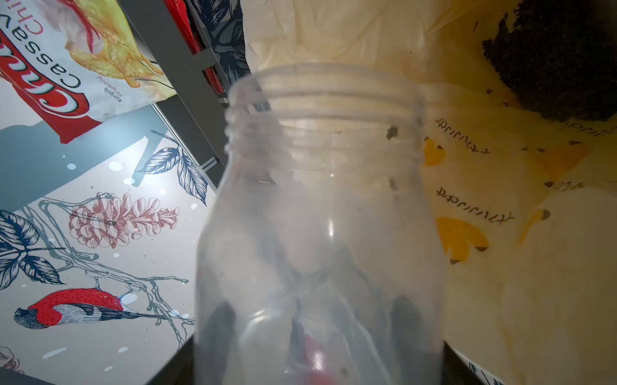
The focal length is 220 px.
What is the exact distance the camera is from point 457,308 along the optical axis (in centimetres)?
15.6

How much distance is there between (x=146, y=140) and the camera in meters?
0.381

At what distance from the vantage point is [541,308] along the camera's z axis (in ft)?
0.341

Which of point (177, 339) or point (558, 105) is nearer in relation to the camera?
point (558, 105)

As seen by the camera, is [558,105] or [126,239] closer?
[558,105]

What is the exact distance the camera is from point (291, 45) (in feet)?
0.587

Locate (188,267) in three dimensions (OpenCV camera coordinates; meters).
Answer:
(-0.281, 0.175, 0.512)

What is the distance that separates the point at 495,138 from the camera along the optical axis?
10.17 inches

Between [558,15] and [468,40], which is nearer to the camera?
[558,15]

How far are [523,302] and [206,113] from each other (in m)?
0.302

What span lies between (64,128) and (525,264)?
50.5cm

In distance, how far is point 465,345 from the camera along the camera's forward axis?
13.5 centimetres

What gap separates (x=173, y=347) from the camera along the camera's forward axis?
1.897 ft

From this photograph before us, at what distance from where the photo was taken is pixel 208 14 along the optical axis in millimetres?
351

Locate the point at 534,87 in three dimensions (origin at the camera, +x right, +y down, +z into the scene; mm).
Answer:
(272, -113, 259)

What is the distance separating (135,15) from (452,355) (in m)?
0.301

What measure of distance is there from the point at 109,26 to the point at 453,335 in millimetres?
387

